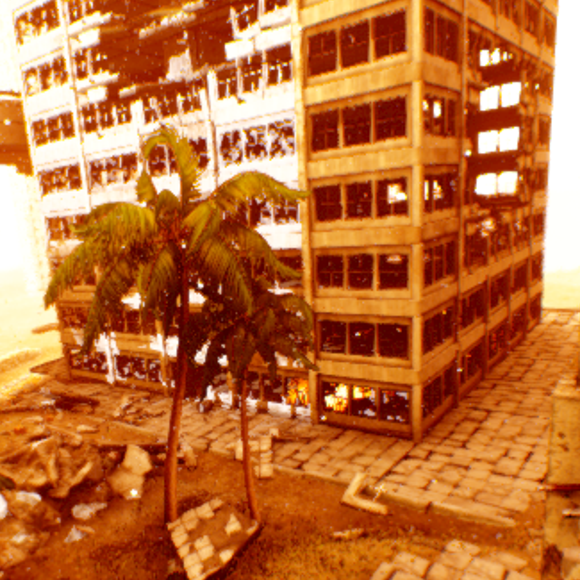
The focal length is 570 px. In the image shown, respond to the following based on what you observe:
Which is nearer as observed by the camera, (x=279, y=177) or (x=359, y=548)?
(x=359, y=548)

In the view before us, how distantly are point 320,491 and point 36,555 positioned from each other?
1063 centimetres

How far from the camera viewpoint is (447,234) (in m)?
27.4

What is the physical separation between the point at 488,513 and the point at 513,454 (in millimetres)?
5220

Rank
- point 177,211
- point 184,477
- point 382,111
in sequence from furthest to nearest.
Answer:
point 382,111 → point 184,477 → point 177,211

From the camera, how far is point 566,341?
135 ft

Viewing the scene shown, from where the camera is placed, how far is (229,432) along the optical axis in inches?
1089

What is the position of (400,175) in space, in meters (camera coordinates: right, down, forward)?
(4.17, -4.38, 24.67)

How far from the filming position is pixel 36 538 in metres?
17.5

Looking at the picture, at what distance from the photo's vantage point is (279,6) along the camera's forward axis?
109 ft

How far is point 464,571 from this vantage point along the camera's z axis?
1547 cm

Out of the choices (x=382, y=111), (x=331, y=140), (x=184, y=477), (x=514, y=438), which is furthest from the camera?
(x=331, y=140)

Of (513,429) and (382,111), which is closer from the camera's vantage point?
(513,429)

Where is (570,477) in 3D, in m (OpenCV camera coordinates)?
(1.35, 0.94, 2.99)

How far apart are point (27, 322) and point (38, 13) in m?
43.5

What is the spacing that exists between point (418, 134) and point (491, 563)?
15.6m

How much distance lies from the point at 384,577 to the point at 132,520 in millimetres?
9116

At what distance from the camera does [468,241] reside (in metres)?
30.6

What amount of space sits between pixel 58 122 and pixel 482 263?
92.3 feet

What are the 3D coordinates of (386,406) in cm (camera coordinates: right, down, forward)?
(450, 578, 2845)

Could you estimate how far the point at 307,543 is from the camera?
17614 mm

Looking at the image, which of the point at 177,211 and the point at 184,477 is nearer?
the point at 177,211

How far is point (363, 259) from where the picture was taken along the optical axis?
139 ft
